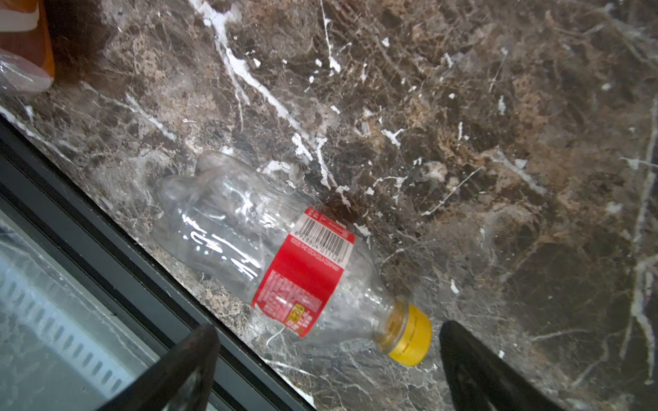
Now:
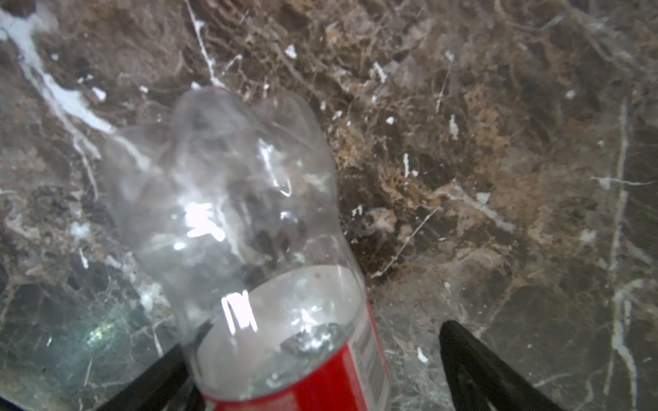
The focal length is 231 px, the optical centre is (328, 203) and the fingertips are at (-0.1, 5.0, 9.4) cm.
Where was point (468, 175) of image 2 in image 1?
[509, 144]
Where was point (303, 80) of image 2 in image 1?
[391, 62]
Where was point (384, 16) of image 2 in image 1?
[457, 20]
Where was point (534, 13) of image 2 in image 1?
[579, 22]
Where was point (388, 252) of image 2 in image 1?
[437, 197]
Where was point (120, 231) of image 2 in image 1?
[252, 155]
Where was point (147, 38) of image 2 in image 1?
[293, 28]
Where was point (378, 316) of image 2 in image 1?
[422, 247]
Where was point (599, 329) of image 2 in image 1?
[619, 294]
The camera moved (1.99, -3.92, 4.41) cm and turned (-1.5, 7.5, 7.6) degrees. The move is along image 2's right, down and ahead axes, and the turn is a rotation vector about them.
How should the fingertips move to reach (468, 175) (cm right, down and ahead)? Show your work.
Same point in image 1: (509, 144)
Lens distortion: small
With the camera's turn undone = (509, 144) rotated by (1.5, -7.5, -7.6) degrees = (457, 123)
Disparity in y = 123 − 175 = -52 px
Pixels from centre = 123 − 203 = -80 px
Depth = (focal length × move down − pixels from centre × move ahead) ÷ disparity = (231 × (-3.92) − (-80) × 4.41) ÷ (-52) = (-905.52 − (-352.8)) ÷ (-52) = -552.72 ÷ (-52) = 10.6 cm
Right of the camera = (x − centre x) × depth ÷ focal length = (468 − 328) × 10.6 ÷ 231 = 6.4 cm
Down from the camera = (y − centre y) × depth ÷ focal length = (175 − 203) × 10.6 ÷ 231 = -1.3 cm
From the fingertips = (right, down, depth) − fingertips = (6.4, -1.3, 10.6) − (-0.1, 5.0, 9.4) = (6.5, -6.3, 1.2) cm
Would closing now pinch that exact spot? no
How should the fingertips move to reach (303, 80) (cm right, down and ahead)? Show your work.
Same point in image 1: (391, 62)
Lens distortion: small
With the camera's turn undone = (391, 62) rotated by (1.5, -7.5, -7.6) degrees = (341, 52)
Disparity in x = 341 − 303 = 38 px
Pixels from centre = 341 − 328 = 13 px
Depth = (focal length × move right − pixels from centre × move ahead) ÷ disparity = (231 × 1.99 − 13 × 4.41) ÷ 38 = (459.69 − 57.33) ÷ 38 = 402.36 ÷ 38 = 10.6 cm
Right of the camera ≈ -1.2 cm
Down from the camera ≈ -5.3 cm
From the fingertips = (right, down, depth) − fingertips = (-1.2, -5.3, 10.6) − (-0.1, 5.0, 9.4) = (-1.1, -10.3, 1.2) cm
Would closing now pinch that exact spot? no
